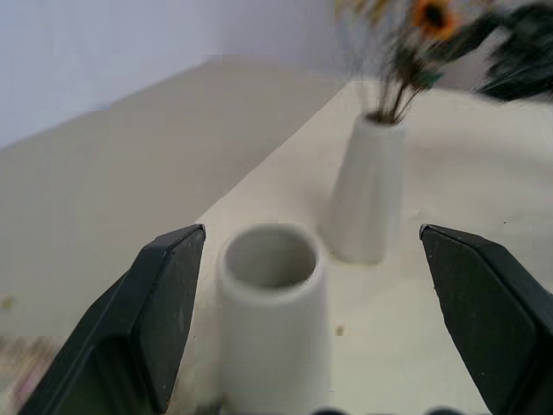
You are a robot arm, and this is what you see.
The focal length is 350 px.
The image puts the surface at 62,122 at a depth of 61.3 cm.
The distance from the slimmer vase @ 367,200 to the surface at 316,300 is 15.5 cm.
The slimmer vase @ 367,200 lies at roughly 30.3 cm from the camera.
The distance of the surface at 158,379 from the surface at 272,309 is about 9.3 cm.
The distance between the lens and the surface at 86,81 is 62.6 cm.
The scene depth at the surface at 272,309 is 15.7 cm.
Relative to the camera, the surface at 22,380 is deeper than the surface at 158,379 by 18.8 cm.
